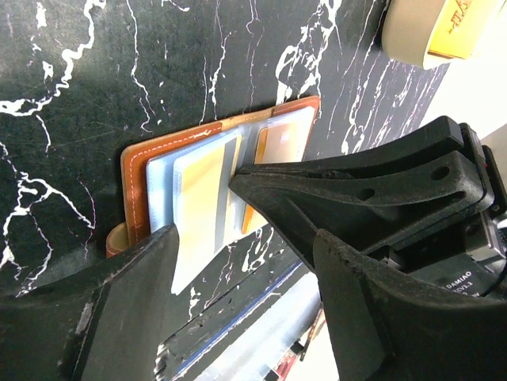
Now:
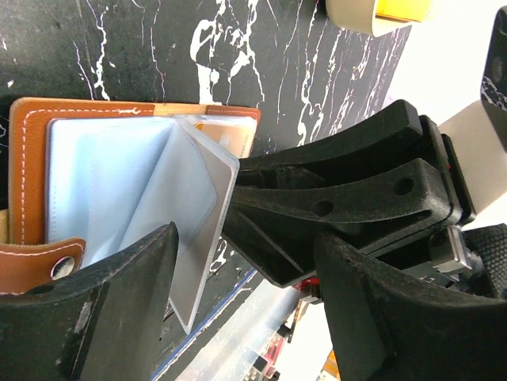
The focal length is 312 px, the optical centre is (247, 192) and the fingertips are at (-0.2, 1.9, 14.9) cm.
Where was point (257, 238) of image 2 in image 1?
[303, 227]
